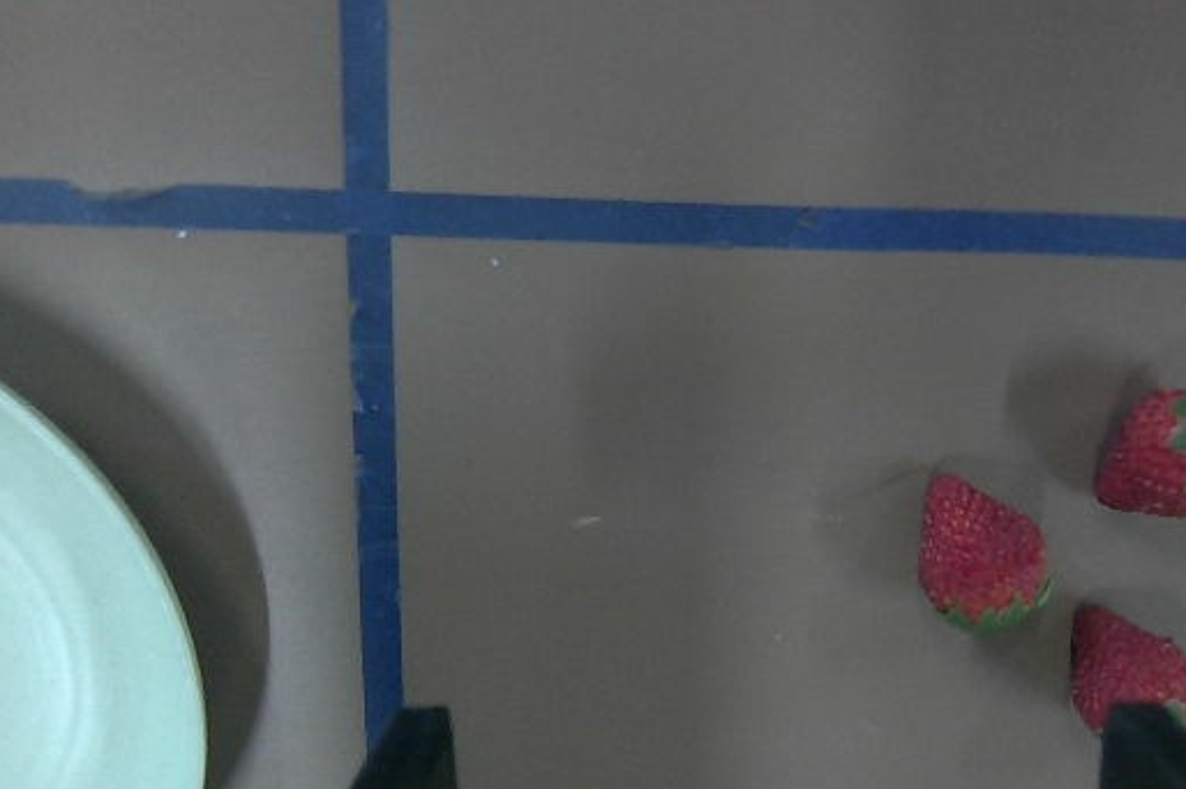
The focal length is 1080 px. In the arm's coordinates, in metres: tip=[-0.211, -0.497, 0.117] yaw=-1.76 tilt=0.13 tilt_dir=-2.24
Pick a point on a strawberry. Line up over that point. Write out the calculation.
Strawberry: at (1182, 455)
Going straight down, the gripper lands at: (697, 509)
Error right in the picture ~ 0.110 m
Error up in the picture ~ 0.016 m
Picture right, in the arm's axes = (cos(yaw), sin(yaw)) = (cos(-1.76), sin(-1.76)) = (-0.188, -0.982)
Picture up, in the arm's axes = (-sin(yaw), cos(yaw)) = (0.982, -0.188)
Move = error right * picture right + error up * picture up = 0.110 * (-0.188, -0.982) + 0.016 * (0.982, -0.188) = (-0.005, -0.111) m
Target = tip + move = (-0.211, -0.497) + (-0.005, -0.111) = (-0.216, -0.608) m
Distance to move = sqrt((-0.005)**2 + (-0.111)**2) = 0.111 m
Lined up before the move (within 0.02 m)? 0.111 >= 0.02, so no
